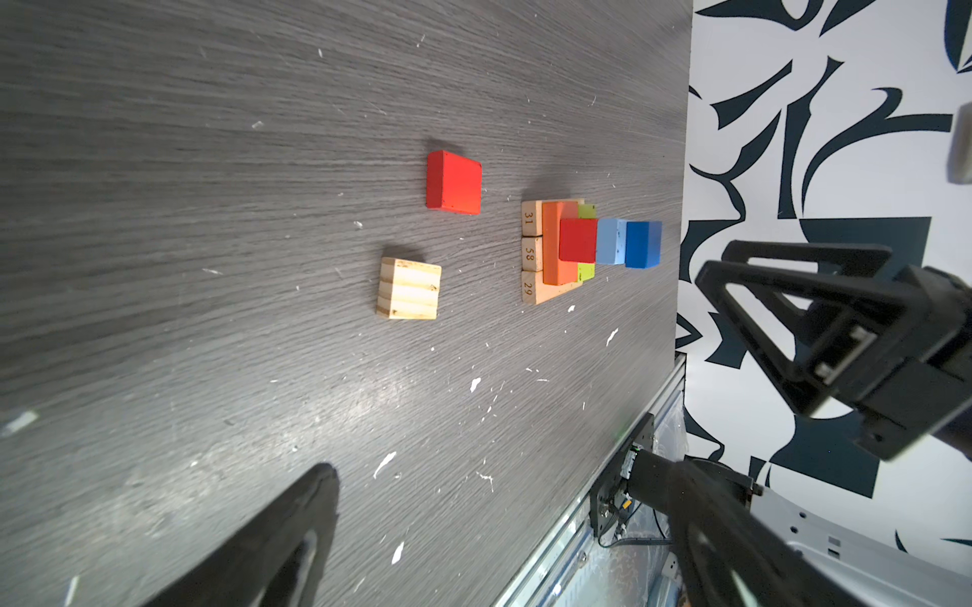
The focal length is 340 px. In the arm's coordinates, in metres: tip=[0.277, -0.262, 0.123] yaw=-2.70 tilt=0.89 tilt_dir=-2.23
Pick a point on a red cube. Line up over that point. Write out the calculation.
Red cube: at (453, 184)
Where the gripper would land: (328, 385)
Error right in the image ≈ 0.066 m
Error up in the image ≈ 0.096 m
Image right, in the arm's axes = (cos(yaw), sin(yaw)) = (cos(-2.70), sin(-2.70)) = (-0.904, -0.427)
Image up, in the arm's axes = (-sin(yaw), cos(yaw)) = (0.427, -0.904)
Move = error right × image right + error up × image up = 0.066 × (-0.904, -0.427) + 0.096 × (0.427, -0.904) = (-0.019, -0.115) m
Target = tip + move = (0.277, -0.262) + (-0.019, -0.115) = (0.258, -0.377) m
Length of the move = √((-0.019)² + (-0.115)²) = 0.117 m
Lined up before the move (within 0.02 m)? 0.117 ≥ 0.02, so no
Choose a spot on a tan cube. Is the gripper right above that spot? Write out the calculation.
Tan cube: at (410, 279)
Where the gripper would land: (328, 385)
Error right in the image ≈ 0.037 m
Error up in the image ≈ 0.046 m
Image right, in the arm's axes = (cos(yaw), sin(yaw)) = (cos(-2.70), sin(-2.70)) = (-0.904, -0.427)
Image up, in the arm's axes = (-sin(yaw), cos(yaw)) = (0.427, -0.904)
Move = error right × image right + error up × image up = 0.037 × (-0.904, -0.427) + 0.046 × (0.427, -0.904) = (-0.014, -0.057) m
Target = tip + move = (0.277, -0.262) + (-0.014, -0.057) = (0.263, -0.319) m
Length of the move = √((-0.014)² + (-0.057)²) = 0.059 m
Lined up (within 0.02 m)? 0.059 ≥ 0.02, so no
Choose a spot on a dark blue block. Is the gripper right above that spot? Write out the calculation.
Dark blue block: at (643, 249)
Where the gripper would land: (328, 385)
Error right in the image ≈ 0.176 m
Error up in the image ≈ 0.061 m
Image right, in the arm's axes = (cos(yaw), sin(yaw)) = (cos(-2.70), sin(-2.70)) = (-0.904, -0.427)
Image up, in the arm's axes = (-sin(yaw), cos(yaw)) = (0.427, -0.904)
Move = error right × image right + error up × image up = 0.176 × (-0.904, -0.427) + 0.061 × (0.427, -0.904) = (-0.133, -0.130) m
Target = tip + move = (0.277, -0.262) + (-0.133, -0.130) = (0.144, -0.392) m
Length of the move = √((-0.133)² + (-0.130)²) = 0.186 m
Lined up (within 0.02 m)? 0.186 ≥ 0.02, so no
